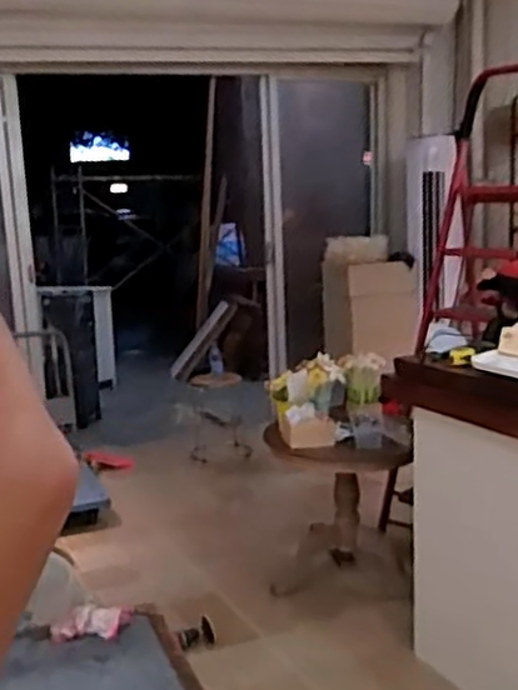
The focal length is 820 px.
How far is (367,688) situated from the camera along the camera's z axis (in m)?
2.223

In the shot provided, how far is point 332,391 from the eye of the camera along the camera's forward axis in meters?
2.905

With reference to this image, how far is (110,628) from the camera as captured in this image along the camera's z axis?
1679 mm

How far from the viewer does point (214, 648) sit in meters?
2.535

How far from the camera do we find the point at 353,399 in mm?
2868

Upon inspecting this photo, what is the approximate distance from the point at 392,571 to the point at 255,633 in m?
0.514

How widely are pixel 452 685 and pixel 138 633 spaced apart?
0.990 m

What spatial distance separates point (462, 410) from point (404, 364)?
0.280m

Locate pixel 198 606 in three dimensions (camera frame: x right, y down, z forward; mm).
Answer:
(-212, 905, 2754)

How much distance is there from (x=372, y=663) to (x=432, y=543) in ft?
1.320

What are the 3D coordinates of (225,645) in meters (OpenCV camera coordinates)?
(-0.110, 0.973, 2.583)

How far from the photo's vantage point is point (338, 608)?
2.710 meters

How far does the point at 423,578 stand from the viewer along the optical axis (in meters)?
2.475

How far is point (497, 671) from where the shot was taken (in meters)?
2.166

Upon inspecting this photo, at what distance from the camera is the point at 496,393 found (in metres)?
2.028

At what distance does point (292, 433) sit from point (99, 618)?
1.127m

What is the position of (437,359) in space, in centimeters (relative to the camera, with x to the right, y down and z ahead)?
(48.1, 4.5, 227.2)
